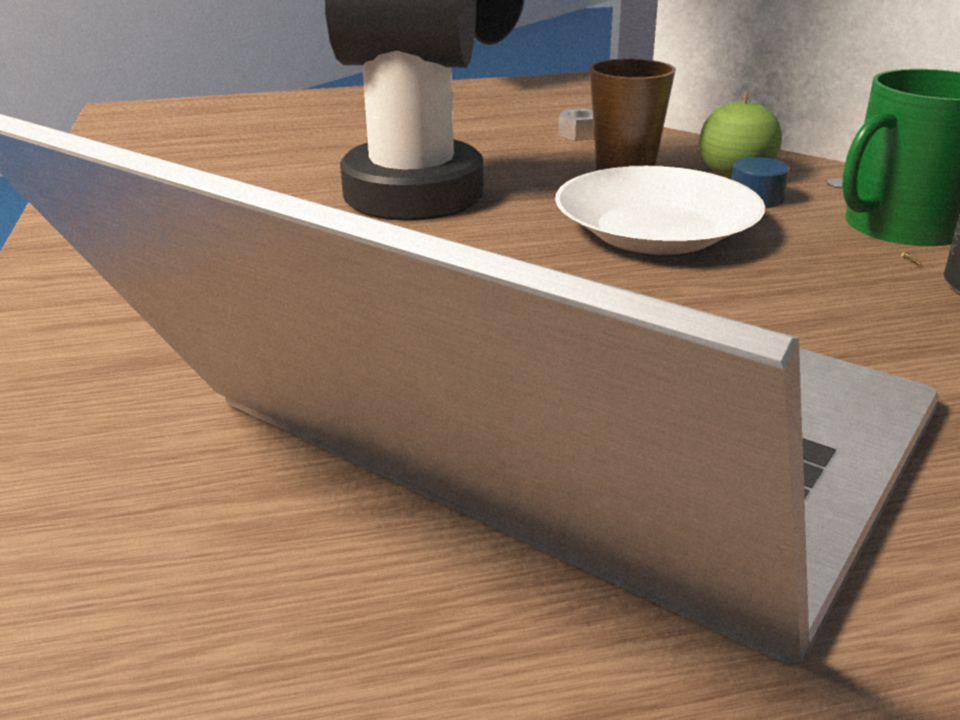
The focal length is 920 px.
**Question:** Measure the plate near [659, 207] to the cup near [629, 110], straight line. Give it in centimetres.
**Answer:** Approx. 8.9 centimeters

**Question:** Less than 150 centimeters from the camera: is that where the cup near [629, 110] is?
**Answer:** Yes

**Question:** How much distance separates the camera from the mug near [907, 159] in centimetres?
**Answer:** Approx. 64.9 centimeters

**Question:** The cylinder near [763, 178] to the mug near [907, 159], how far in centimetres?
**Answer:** Approx. 11.0 centimeters

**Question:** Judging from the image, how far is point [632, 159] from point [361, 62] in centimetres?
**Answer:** Approx. 24.1 centimeters

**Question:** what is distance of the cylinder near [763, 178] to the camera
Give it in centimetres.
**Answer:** Approx. 72.7 centimeters

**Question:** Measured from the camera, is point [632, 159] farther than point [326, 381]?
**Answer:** Yes

